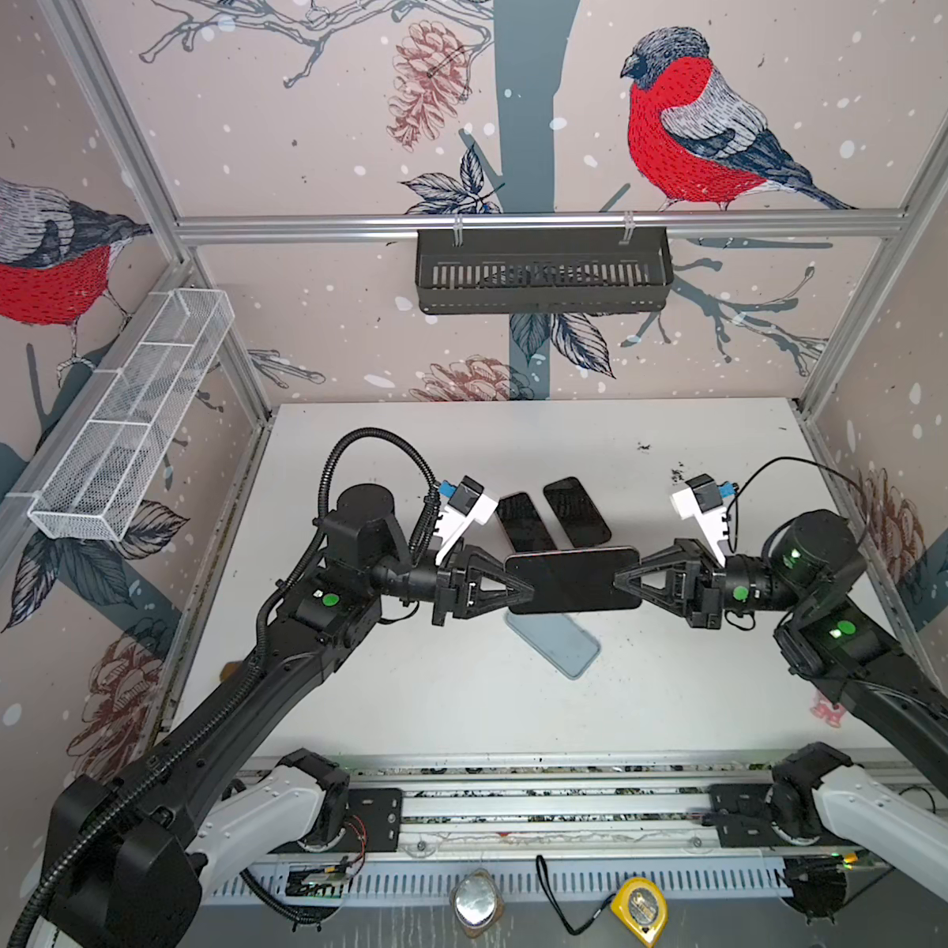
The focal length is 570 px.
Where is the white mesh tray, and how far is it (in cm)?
(101, 479), 72.6 cm
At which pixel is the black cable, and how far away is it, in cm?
(543, 876), 70.7 cm
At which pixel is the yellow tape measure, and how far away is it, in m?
(639, 904), 0.671 m
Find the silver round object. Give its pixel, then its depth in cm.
(477, 899), 60.3 cm
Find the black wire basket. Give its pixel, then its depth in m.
(551, 271), 1.079 m
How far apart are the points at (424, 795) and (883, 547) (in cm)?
89.1
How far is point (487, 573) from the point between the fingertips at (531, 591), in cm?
5.8
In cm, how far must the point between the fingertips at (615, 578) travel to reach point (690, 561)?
8.1
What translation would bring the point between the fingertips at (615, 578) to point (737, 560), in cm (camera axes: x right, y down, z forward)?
12.6, -2.2, -1.5
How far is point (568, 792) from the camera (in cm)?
77.9
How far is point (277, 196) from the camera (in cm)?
93.2
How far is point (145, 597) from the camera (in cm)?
90.7
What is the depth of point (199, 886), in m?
0.437
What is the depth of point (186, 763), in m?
0.429
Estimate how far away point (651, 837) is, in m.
0.740
